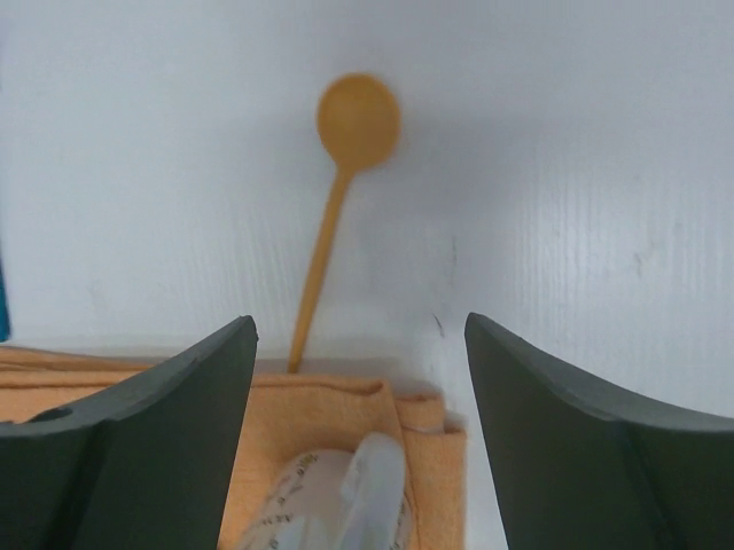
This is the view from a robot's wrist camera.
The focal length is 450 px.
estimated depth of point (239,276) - 25.3 centimetres
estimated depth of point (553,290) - 21.6 centimetres
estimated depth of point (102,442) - 6.3 centimetres
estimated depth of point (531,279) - 21.7 centimetres
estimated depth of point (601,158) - 19.8 centimetres
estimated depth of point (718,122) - 18.5 centimetres
